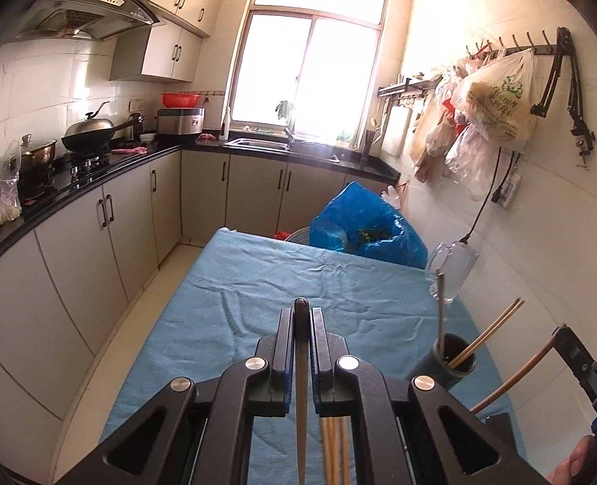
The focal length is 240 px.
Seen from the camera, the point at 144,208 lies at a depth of 113.6 cm.
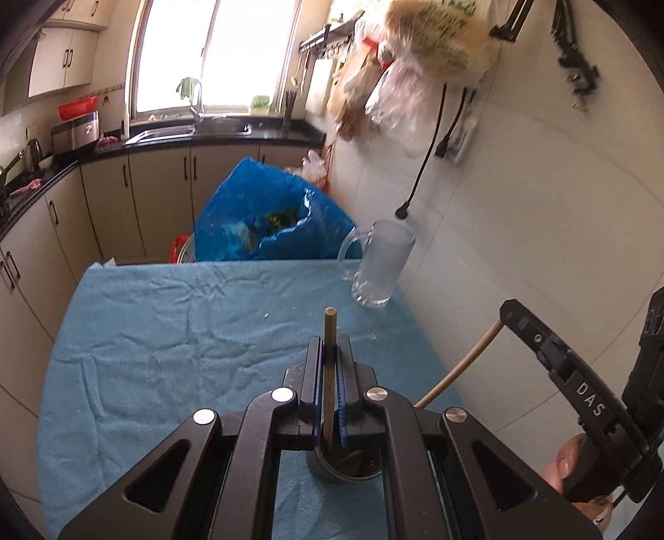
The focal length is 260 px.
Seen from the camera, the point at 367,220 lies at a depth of 87.9 cm.
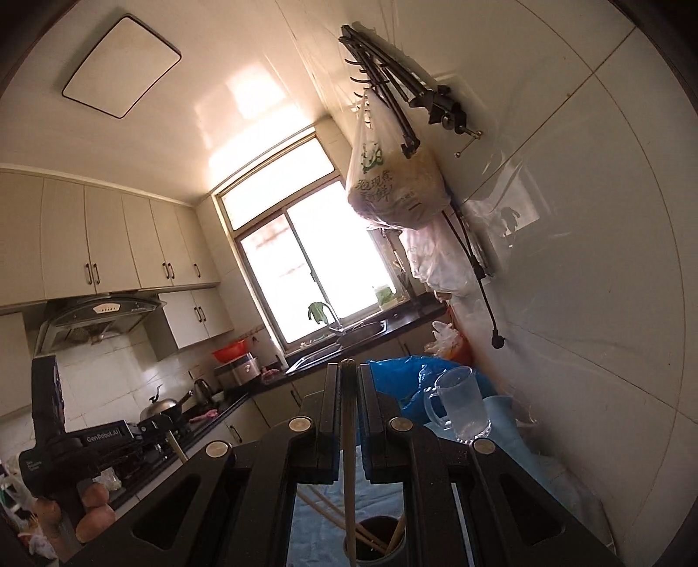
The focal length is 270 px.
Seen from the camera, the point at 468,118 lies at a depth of 29.6 cm.
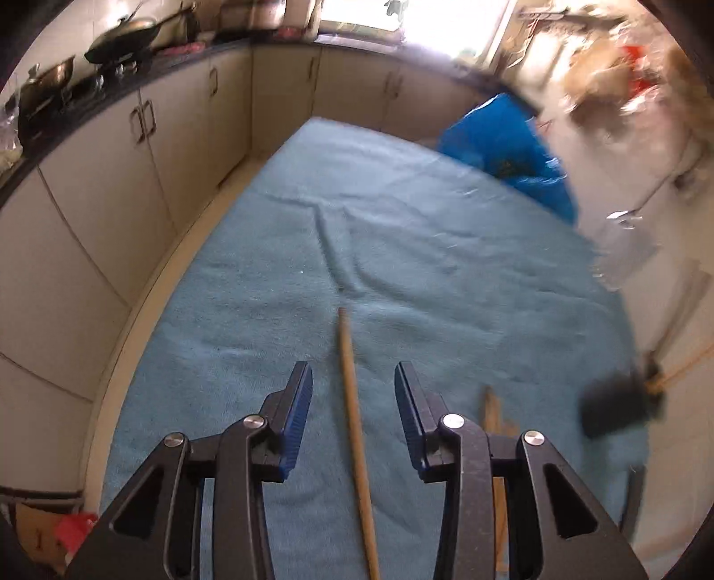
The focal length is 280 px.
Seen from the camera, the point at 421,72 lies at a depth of 90.0 cm.
